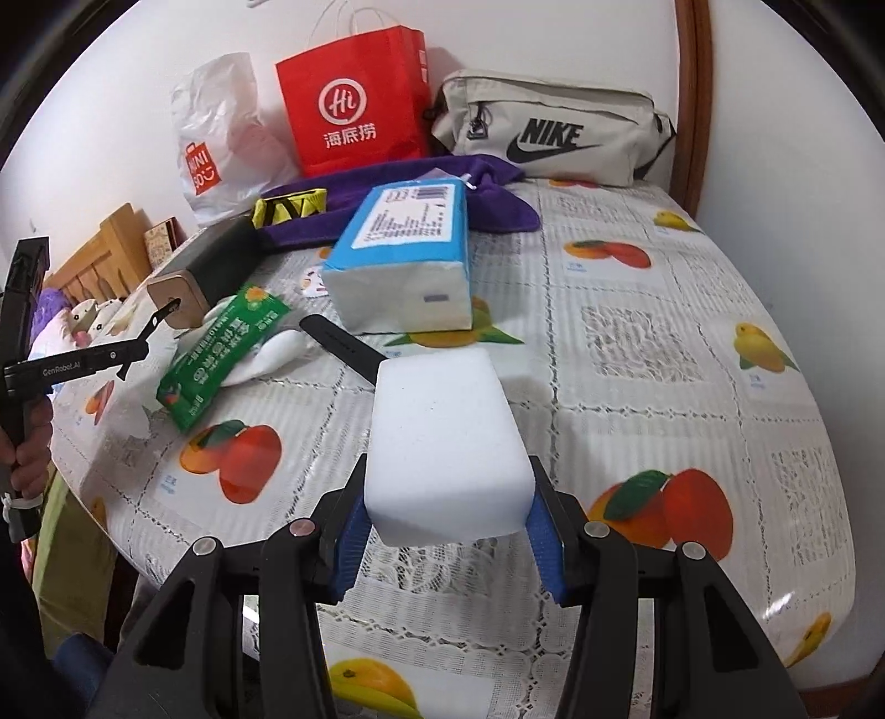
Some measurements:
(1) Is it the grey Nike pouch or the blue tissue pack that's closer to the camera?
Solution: The blue tissue pack
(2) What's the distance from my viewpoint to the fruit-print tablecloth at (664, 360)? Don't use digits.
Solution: Nineteen centimetres
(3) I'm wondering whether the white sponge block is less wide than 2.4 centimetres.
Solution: No
